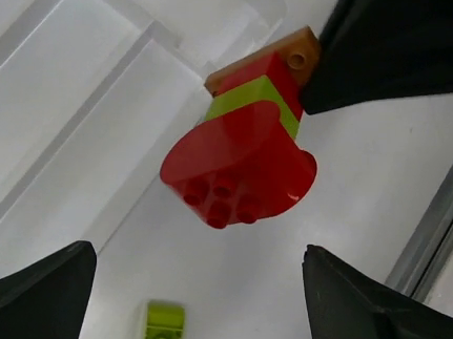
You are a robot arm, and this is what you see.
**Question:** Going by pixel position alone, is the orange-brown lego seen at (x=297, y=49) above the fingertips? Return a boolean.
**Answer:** True.

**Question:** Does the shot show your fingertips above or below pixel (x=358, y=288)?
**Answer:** Above.

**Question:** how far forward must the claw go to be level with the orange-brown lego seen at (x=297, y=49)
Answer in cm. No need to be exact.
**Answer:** Approx. 9 centimetres.

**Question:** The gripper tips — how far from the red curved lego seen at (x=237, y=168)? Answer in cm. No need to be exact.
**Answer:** Approx. 4 centimetres.

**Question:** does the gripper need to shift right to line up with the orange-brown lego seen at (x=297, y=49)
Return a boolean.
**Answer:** True

